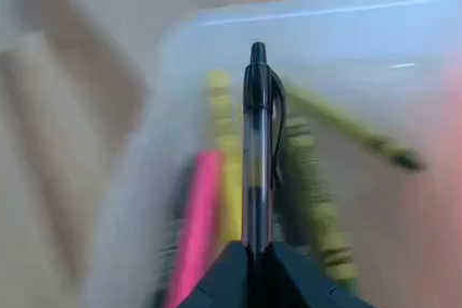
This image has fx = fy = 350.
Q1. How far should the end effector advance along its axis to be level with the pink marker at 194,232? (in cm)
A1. Approx. 4.5 centimetres.

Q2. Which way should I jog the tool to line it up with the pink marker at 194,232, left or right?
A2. Left.

